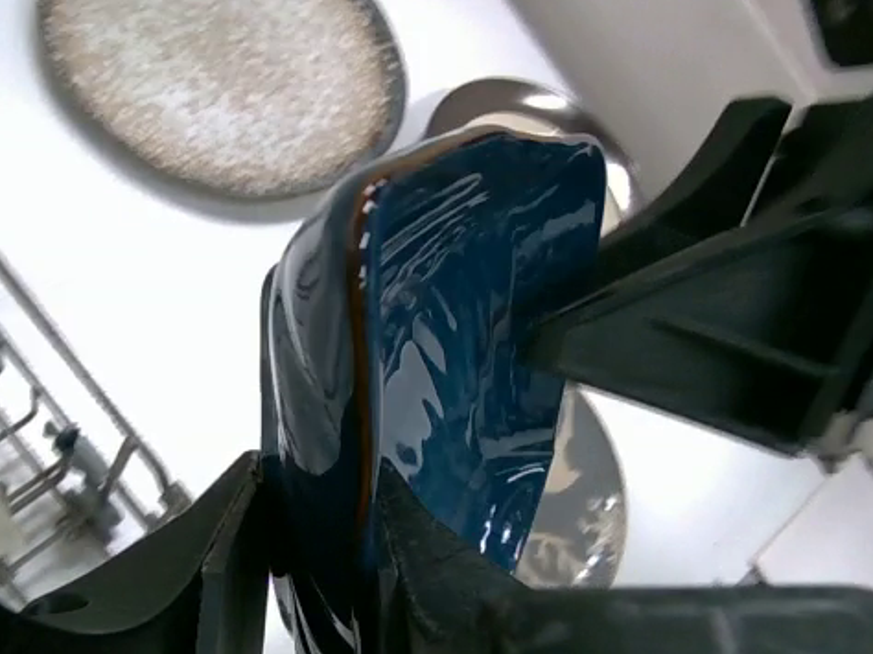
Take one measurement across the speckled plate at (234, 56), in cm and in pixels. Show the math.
Real span ≈ 27.1 cm
Edge pixels: (48, 67), (402, 67)
Span in pixels = 402 - 48 = 354 px
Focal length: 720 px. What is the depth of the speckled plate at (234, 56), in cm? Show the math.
Depth = focal length × real span / span in pixels = 720 × 27.1 / 354 = 55.1 cm
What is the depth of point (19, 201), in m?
0.444
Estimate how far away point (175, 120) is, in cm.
49.9
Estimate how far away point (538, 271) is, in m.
0.191
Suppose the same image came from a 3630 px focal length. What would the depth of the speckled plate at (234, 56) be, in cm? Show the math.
Depth = focal length × real span / span in pixels = 3630 × 27.1 / 354 = 277.9 cm
